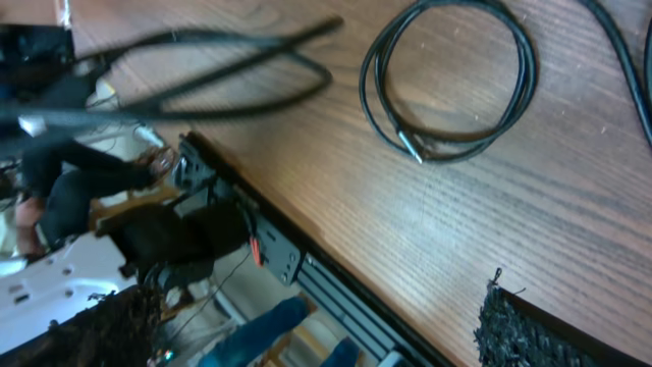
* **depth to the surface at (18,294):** 9.0 in.
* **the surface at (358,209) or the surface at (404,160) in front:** The surface at (404,160).
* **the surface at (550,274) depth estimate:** 9.0 in.
